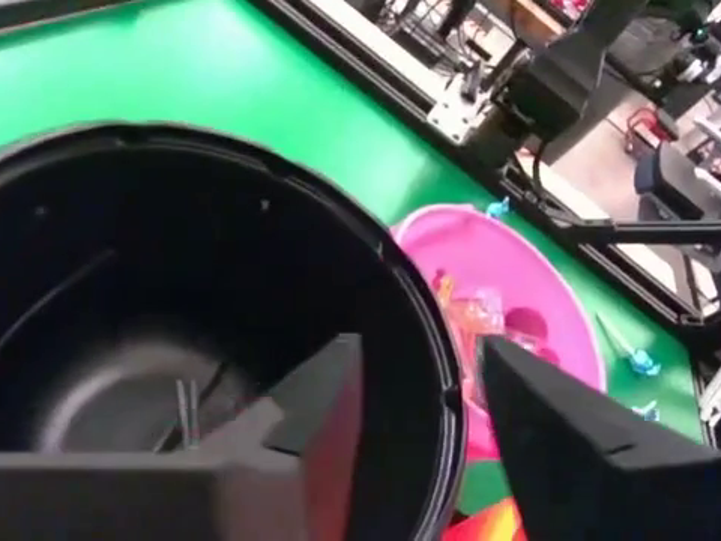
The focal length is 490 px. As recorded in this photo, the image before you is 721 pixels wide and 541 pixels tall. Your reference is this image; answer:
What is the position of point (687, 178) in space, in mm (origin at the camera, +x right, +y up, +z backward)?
(1398, 396, -2007)

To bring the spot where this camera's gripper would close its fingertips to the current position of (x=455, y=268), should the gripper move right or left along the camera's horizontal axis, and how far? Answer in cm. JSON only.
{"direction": "right", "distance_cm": 4.6}

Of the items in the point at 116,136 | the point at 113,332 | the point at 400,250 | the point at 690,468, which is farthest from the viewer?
the point at 113,332

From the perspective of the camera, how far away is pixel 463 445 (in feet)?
0.55

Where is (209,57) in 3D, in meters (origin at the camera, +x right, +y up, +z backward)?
(-0.142, 0.200, -0.465)

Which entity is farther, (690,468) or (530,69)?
(530,69)

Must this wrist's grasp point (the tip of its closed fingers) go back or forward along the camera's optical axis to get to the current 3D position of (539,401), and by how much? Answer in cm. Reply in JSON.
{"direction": "back", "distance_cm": 3.4}

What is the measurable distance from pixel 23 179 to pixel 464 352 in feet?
0.70

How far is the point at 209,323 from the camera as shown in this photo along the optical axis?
0.27m

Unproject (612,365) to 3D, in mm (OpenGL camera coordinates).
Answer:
(261, -99, -490)

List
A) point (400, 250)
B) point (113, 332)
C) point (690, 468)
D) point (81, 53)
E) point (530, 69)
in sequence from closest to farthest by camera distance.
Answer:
1. point (690, 468)
2. point (400, 250)
3. point (113, 332)
4. point (81, 53)
5. point (530, 69)

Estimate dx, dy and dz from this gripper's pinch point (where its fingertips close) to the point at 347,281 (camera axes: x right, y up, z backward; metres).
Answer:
(-0.021, 0.015, -0.118)

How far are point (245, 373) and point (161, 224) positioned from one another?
9.8 centimetres

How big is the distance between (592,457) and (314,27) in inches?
23.85

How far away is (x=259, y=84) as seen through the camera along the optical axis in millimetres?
478

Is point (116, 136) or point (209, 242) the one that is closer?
point (116, 136)

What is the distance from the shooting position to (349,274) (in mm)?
225

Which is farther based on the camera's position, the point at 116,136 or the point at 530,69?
the point at 530,69

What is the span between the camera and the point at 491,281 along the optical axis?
32.4 cm

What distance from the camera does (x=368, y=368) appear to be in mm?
222

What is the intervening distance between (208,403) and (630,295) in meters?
0.53

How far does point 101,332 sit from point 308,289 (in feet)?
0.34

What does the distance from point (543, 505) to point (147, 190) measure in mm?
188

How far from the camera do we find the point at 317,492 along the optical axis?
66 mm

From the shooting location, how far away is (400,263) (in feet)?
0.69

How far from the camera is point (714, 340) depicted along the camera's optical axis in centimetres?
56.9

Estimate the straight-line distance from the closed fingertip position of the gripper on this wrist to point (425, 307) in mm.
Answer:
98
